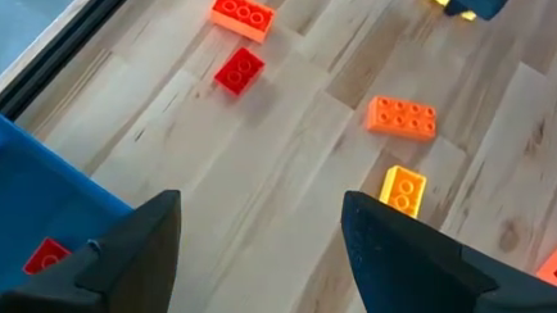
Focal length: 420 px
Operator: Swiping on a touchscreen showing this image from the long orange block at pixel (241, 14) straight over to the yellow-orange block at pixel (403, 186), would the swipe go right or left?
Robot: right
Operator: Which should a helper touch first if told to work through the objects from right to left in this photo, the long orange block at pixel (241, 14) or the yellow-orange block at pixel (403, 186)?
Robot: the yellow-orange block
